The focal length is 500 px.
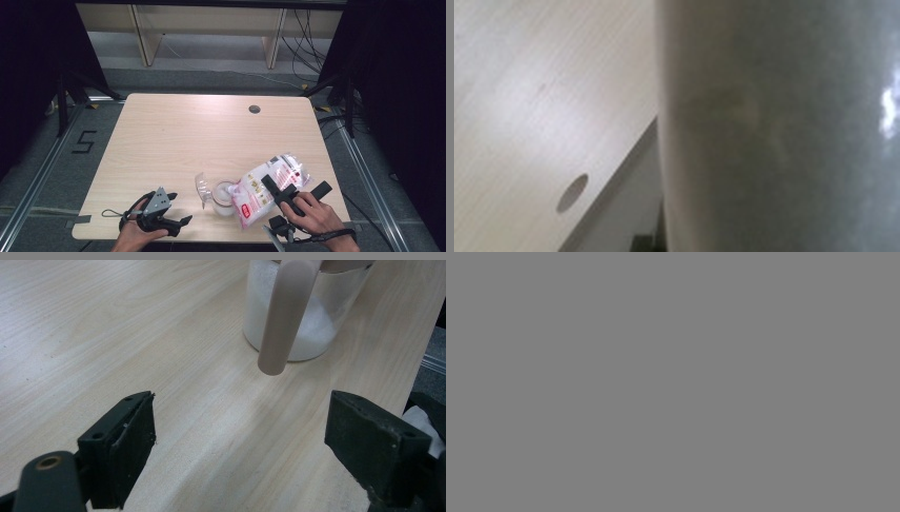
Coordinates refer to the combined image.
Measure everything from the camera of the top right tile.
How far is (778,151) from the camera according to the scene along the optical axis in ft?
0.20

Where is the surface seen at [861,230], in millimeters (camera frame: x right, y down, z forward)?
(22, 12, 58)

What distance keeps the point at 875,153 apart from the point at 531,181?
1.372ft

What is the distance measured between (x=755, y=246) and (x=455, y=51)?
248 millimetres

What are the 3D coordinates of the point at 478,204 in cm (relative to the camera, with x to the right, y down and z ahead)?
(-14.7, 5.9, 37.7)

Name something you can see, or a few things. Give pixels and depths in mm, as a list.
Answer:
- bag (818, 186): 59 mm

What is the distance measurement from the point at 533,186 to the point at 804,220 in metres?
0.42

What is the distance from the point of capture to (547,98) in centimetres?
39.1

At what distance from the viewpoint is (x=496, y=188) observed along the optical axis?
39.2 cm

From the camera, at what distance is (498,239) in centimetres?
44.5

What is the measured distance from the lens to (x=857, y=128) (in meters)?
0.06

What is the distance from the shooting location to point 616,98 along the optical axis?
20.88 inches

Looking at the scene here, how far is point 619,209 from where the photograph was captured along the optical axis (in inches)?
61.55

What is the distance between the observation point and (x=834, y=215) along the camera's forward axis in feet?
0.19

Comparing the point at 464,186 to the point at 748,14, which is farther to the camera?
the point at 464,186

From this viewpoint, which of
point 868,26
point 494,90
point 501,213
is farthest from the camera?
point 501,213

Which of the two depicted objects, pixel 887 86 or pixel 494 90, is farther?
pixel 494 90
